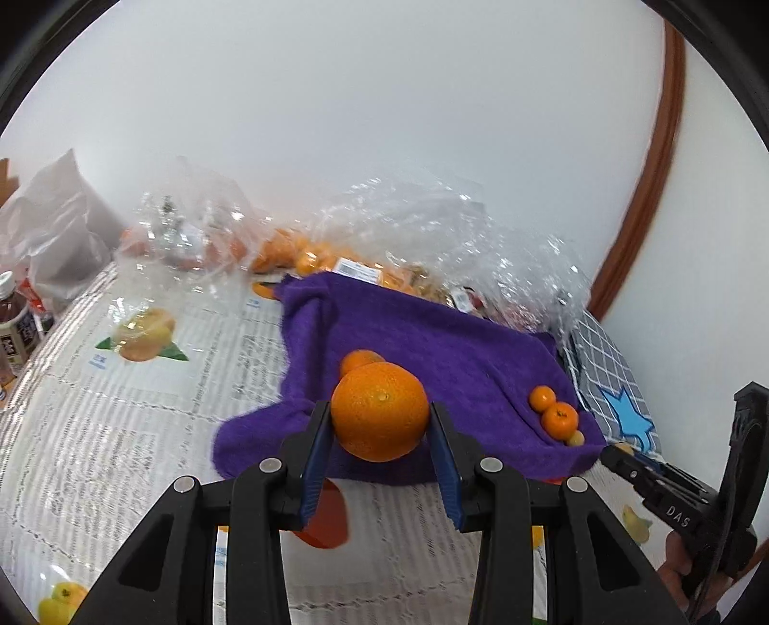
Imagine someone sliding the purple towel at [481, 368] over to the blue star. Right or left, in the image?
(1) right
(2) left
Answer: (1) right
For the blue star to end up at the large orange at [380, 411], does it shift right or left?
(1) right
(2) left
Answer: (2) left
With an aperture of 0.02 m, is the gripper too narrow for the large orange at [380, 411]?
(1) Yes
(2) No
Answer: (1) Yes
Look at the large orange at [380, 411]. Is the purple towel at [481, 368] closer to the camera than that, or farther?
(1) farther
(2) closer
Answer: (1) farther
